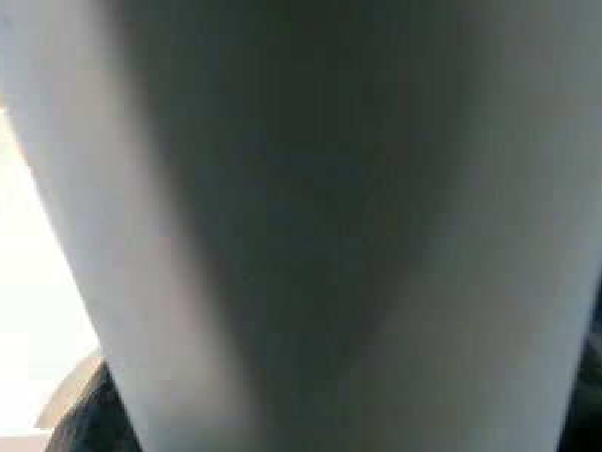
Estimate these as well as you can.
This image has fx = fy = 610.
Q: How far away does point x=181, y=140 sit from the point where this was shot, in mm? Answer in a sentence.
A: Point x=181, y=140 sits 48 millimeters from the camera.
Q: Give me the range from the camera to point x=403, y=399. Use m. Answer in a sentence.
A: The distance between the lens and point x=403, y=399 is 0.053 meters.
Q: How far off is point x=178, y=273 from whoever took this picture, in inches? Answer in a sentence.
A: Looking through the camera, point x=178, y=273 is about 2.1 inches away.
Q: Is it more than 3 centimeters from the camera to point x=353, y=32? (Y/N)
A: Y
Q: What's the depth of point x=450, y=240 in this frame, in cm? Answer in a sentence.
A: Seen from the camera, point x=450, y=240 lies at a depth of 5.1 centimeters.
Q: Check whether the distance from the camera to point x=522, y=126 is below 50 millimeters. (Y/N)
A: N
